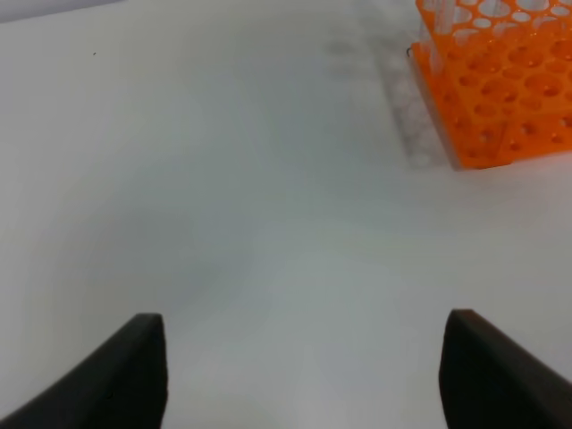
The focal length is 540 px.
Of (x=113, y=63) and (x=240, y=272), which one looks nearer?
(x=240, y=272)

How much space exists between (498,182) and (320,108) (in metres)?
0.18

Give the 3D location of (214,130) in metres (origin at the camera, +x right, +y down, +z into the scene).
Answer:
(-0.071, -0.080, 0.532)

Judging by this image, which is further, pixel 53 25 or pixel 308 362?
pixel 53 25

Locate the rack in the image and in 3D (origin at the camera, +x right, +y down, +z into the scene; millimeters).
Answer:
(509, 99), at (173, -86, 424)

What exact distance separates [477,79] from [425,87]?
0.345ft

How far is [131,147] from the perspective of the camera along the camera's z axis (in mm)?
524

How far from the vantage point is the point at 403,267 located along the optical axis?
41.1cm

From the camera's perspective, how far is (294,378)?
14.31 inches

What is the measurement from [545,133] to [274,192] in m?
0.22

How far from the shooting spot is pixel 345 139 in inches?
19.95

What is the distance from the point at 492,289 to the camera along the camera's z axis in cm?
39.2

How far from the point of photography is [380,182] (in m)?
0.47

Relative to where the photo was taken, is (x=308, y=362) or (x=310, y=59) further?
(x=310, y=59)

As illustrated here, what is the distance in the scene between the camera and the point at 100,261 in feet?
1.45

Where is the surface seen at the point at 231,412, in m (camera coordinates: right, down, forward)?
(-0.035, 0.130, 0.353)

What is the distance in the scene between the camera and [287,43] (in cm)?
61.4

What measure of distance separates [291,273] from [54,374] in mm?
182
